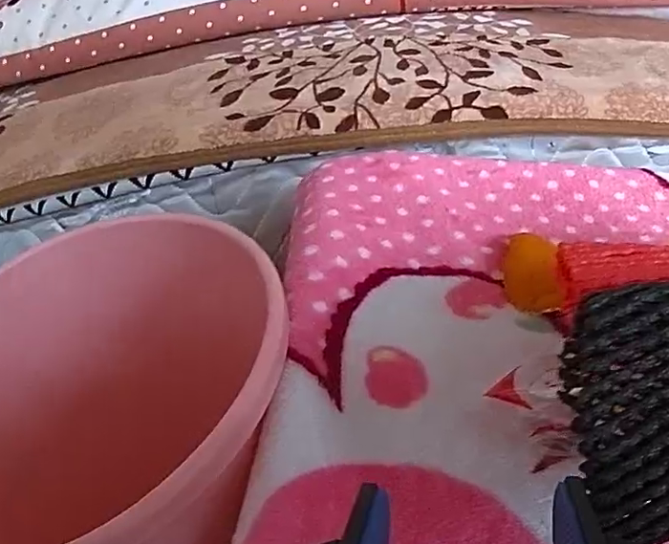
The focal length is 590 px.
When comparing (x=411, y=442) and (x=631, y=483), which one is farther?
(x=411, y=442)

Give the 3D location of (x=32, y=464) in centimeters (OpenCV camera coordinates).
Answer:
(-20.1, 11.3, 33.1)

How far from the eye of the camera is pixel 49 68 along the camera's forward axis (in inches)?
26.55

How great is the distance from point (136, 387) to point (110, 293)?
6.5 centimetres

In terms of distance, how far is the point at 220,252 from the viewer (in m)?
0.304

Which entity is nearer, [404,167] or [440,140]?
[404,167]

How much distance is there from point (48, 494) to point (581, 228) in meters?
0.380

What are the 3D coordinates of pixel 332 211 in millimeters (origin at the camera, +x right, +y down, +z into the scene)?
(-2, -34, 333)

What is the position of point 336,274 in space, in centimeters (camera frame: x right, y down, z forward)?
(0.1, 0.1, 29.0)

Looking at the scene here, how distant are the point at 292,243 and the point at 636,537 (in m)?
0.231

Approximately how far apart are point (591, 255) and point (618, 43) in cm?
51.2

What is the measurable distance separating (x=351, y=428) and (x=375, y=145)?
339 mm

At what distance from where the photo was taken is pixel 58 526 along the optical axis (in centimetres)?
34.4

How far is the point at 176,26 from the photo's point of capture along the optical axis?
26.19 inches

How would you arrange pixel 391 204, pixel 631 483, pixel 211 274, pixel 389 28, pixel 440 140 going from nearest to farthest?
pixel 631 483, pixel 211 274, pixel 391 204, pixel 440 140, pixel 389 28

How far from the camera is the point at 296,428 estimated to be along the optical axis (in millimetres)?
219

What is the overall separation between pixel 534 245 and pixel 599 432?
16.5cm

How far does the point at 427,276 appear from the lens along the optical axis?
0.980 ft

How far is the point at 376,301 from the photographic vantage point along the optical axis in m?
0.282

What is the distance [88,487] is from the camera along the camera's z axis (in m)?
0.366

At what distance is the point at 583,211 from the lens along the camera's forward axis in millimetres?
336

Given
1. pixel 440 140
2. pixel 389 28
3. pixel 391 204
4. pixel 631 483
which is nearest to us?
pixel 631 483

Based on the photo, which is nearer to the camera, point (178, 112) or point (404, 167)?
point (404, 167)
